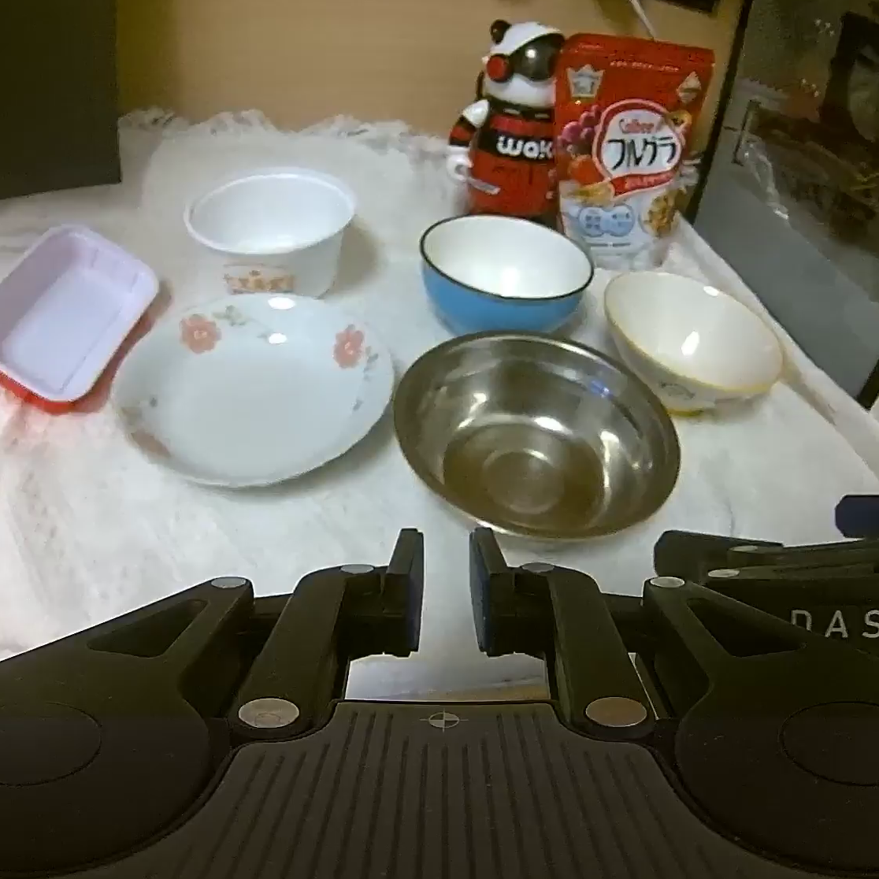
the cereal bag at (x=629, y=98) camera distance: 52.0 cm
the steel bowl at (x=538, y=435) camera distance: 40.4 cm
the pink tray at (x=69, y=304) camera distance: 43.1 cm
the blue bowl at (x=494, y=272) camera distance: 52.3 cm
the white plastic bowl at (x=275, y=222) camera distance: 54.4 cm
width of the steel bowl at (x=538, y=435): 17.1 cm
